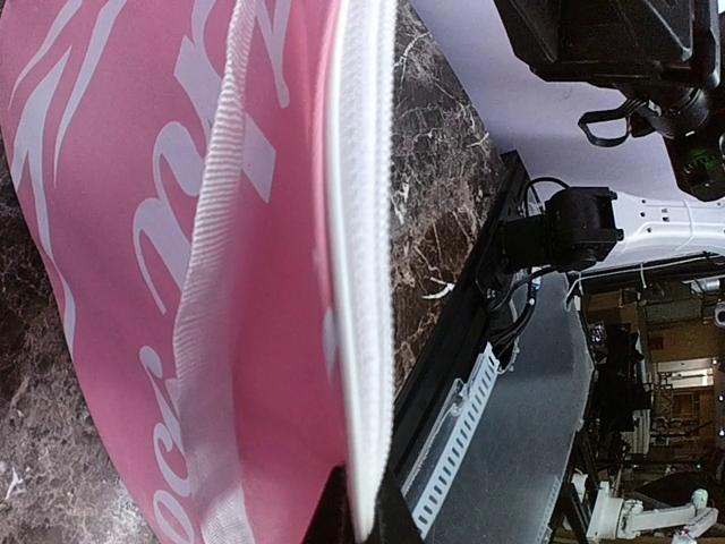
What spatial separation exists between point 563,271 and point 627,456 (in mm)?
4342

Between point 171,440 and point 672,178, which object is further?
point 672,178

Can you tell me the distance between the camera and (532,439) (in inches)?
19.13

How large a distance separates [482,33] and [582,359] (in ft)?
2.127

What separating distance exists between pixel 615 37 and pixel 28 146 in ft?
0.905

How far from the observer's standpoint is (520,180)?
22.38 inches

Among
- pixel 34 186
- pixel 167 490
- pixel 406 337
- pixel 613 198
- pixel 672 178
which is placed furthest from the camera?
pixel 672 178

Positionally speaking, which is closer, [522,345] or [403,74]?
[403,74]

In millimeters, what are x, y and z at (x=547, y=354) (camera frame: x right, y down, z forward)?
(308, 127, 553)

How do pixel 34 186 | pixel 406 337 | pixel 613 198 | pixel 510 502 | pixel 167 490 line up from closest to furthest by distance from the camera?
pixel 34 186 → pixel 167 490 → pixel 406 337 → pixel 613 198 → pixel 510 502

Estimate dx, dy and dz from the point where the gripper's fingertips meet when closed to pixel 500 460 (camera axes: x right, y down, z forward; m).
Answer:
(0.177, 0.174, 0.321)

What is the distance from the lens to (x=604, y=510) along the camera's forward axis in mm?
670

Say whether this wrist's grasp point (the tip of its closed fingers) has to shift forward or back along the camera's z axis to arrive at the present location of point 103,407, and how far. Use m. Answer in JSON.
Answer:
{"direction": "forward", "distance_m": 0.064}

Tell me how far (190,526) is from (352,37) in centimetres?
22.7

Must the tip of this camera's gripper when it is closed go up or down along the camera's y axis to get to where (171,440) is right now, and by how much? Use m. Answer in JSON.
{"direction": "down", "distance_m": 0.027}

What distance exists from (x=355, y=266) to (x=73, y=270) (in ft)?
0.530

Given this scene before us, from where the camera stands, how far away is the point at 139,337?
15.8cm

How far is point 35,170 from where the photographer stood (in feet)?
0.461

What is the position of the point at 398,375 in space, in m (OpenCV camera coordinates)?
(0.037, 0.083, 0.310)

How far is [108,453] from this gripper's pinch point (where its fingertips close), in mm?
148

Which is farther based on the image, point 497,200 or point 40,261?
point 497,200

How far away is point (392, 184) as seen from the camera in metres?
0.342

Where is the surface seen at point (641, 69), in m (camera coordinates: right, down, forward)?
(0.123, -0.086, 0.117)

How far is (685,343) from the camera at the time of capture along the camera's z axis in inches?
124.65

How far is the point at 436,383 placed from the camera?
34.5 centimetres

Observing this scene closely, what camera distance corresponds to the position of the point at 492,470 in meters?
0.399

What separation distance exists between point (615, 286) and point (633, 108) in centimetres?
56.1
